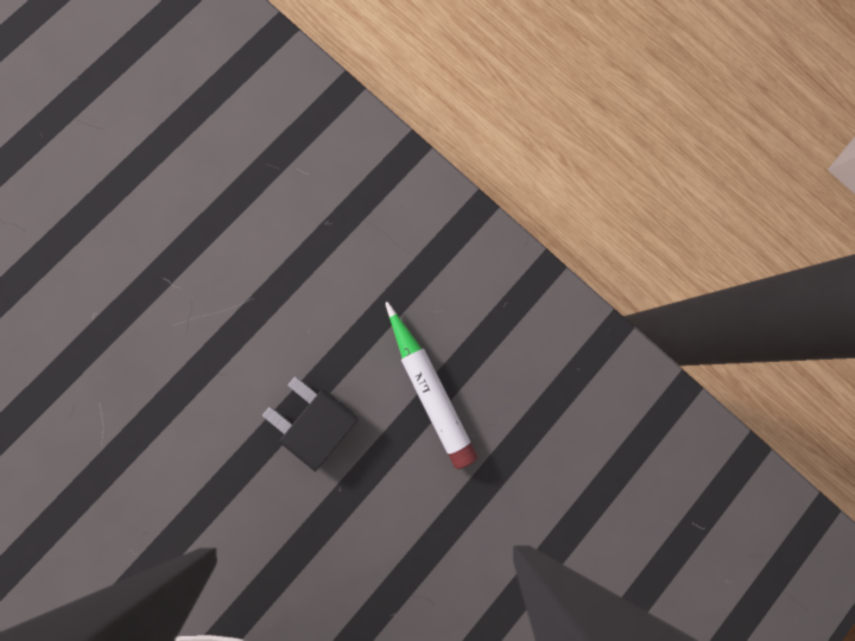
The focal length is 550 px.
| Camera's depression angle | 83° |
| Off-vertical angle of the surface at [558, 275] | 90° |
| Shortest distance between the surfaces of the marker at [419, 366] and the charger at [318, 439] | 36 mm |
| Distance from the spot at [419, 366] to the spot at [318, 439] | 70 mm |
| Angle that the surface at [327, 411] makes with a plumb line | 90° |
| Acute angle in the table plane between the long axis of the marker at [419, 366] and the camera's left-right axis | 63° |
